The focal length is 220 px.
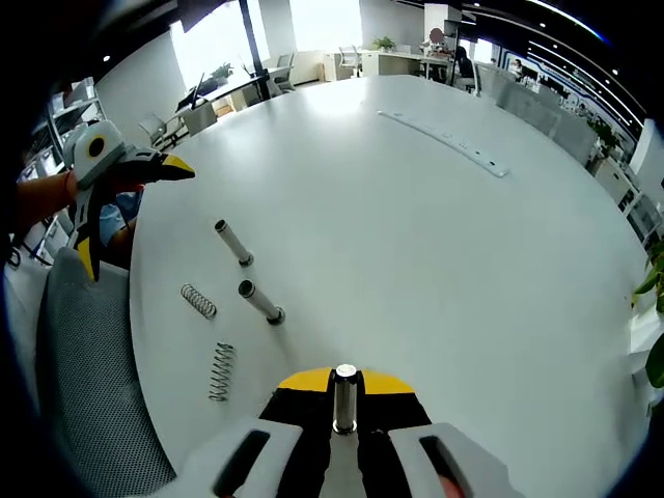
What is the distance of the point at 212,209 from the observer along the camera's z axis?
0.270m

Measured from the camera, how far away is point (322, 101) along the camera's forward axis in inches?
19.24

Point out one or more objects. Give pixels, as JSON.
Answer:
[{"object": "pin", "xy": [344, 398]}]

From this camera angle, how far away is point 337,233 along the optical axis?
225mm

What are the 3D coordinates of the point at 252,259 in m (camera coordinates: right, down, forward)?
(-0.091, -0.006, 0.215)

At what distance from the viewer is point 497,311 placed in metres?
0.166

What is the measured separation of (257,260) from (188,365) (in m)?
0.131

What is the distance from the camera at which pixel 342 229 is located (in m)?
0.227

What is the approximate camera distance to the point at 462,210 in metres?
0.233

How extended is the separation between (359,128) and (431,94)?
1.422 feet

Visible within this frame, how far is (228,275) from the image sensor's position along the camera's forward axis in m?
0.208

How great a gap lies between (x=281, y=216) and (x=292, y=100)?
1.793ft

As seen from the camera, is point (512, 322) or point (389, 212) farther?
point (389, 212)

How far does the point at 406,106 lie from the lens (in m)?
0.436

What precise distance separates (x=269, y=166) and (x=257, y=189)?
58 millimetres

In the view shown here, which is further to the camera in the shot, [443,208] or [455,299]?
[443,208]

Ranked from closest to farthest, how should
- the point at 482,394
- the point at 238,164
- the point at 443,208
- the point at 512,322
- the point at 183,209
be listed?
the point at 482,394
the point at 512,322
the point at 443,208
the point at 183,209
the point at 238,164

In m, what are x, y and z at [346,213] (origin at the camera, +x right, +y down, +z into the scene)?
(0.006, -0.058, 0.240)
